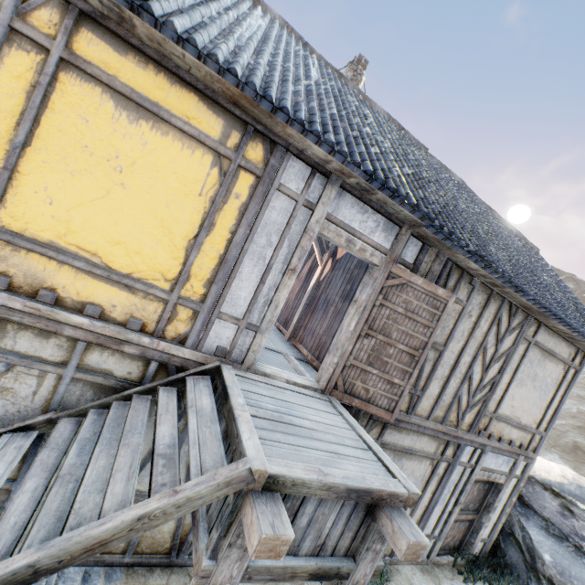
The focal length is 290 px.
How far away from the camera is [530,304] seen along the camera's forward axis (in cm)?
510

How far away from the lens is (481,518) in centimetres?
698

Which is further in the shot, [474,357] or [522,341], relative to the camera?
[522,341]

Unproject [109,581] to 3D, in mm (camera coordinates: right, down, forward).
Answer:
(-2306, 3639, 3680)

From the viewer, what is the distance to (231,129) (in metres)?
3.31

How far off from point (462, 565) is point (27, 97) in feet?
37.2

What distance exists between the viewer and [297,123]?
2959 millimetres

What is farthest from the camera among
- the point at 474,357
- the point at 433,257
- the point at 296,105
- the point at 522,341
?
the point at 522,341

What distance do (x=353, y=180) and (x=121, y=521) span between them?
3.80 m

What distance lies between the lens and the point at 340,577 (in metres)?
2.69

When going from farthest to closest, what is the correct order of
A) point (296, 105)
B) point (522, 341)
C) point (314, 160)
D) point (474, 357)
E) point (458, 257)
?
point (522, 341) → point (474, 357) → point (458, 257) → point (314, 160) → point (296, 105)

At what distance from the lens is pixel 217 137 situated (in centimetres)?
328

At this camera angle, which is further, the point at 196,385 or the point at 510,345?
the point at 510,345

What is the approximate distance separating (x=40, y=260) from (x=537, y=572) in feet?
37.7

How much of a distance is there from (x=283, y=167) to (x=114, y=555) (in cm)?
546

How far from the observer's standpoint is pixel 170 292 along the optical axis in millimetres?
3420

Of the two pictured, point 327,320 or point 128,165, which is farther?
point 327,320

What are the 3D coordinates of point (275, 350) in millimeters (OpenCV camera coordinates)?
(-345, 1183, 5961)

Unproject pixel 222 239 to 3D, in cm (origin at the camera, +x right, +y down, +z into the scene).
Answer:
(-84, -65, 353)

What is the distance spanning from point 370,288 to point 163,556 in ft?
15.8

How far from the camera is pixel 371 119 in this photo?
5598 millimetres

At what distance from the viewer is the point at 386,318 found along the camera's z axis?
4387 millimetres

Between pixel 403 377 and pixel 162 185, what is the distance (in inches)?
166
